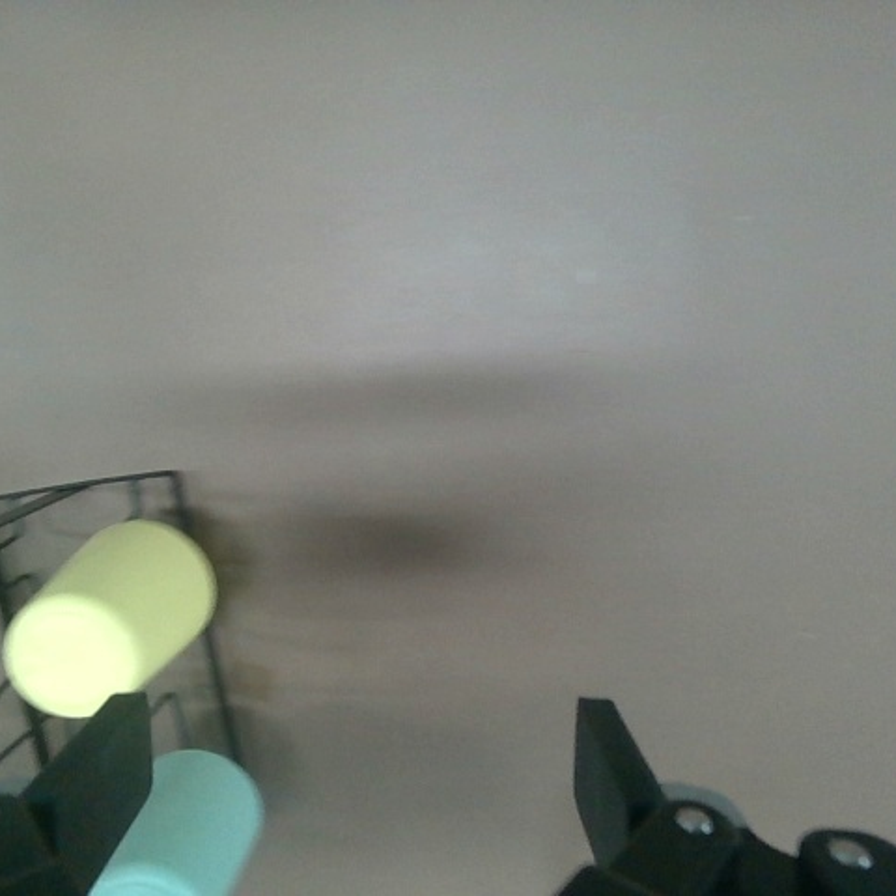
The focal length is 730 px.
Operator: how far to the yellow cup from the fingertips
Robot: 20.9 centimetres.
